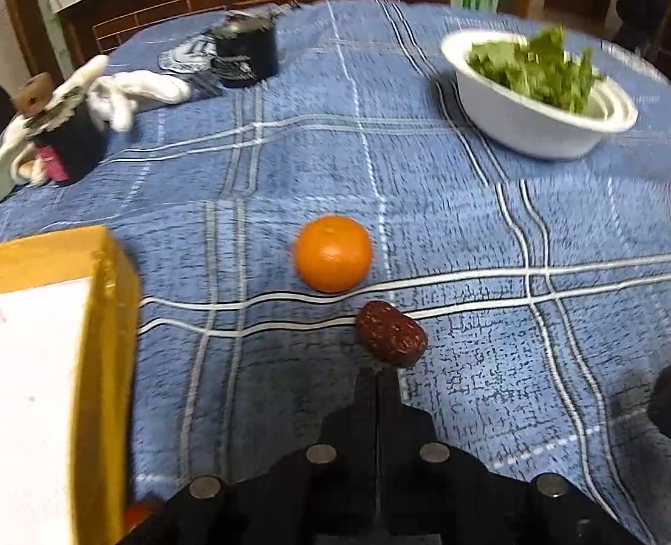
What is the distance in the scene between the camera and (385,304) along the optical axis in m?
0.15

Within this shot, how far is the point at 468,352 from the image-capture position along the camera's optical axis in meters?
0.15

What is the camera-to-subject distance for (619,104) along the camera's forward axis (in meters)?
0.20

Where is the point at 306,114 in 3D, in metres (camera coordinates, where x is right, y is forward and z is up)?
(-0.023, 0.257, 0.116)

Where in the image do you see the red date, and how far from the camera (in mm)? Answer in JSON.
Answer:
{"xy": [392, 334], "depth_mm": 145}

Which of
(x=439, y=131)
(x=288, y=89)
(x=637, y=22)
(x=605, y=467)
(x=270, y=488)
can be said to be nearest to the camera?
(x=270, y=488)

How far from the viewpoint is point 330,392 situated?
14.3cm

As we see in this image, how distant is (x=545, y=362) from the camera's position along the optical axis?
14.4 cm

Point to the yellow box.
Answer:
(14, 334)

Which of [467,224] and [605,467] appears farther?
[467,224]

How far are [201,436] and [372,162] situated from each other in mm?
178

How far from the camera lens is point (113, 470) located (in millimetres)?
112

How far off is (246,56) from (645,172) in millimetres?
352

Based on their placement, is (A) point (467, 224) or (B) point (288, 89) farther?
(B) point (288, 89)

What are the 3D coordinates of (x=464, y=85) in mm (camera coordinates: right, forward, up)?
(85, 220, 128)

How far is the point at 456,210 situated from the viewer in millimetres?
196

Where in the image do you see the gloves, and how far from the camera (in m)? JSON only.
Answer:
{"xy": [124, 94], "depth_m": 0.244}

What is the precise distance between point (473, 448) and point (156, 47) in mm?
542

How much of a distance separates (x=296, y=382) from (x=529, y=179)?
0.606 feet

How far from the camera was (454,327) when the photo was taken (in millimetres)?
157
